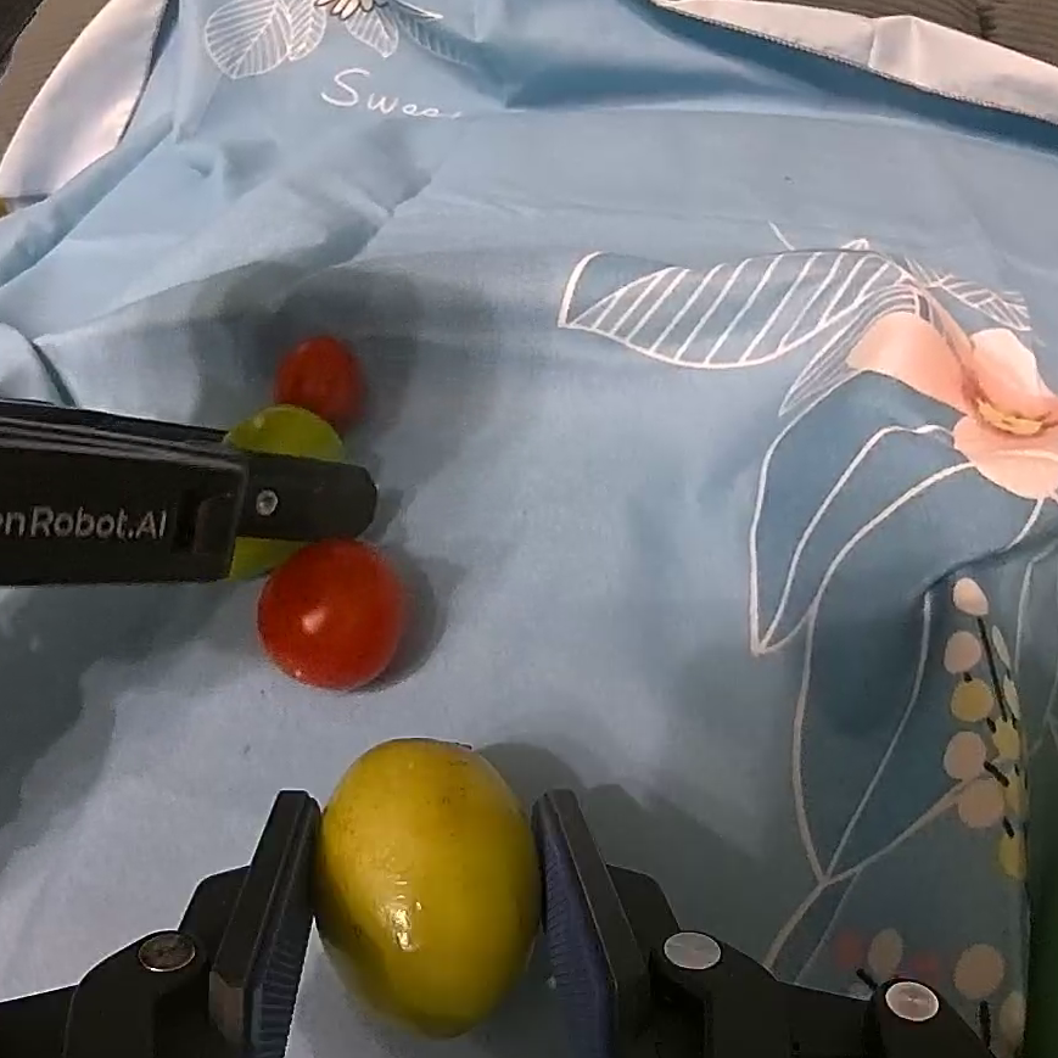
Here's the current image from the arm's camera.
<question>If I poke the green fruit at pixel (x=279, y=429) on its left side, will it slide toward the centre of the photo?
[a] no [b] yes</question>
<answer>[b]</answer>
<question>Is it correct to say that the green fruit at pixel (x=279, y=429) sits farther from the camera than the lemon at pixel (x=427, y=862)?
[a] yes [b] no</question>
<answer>[a]</answer>
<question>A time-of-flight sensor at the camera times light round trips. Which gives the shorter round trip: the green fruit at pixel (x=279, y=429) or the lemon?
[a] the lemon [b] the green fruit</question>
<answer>[a]</answer>
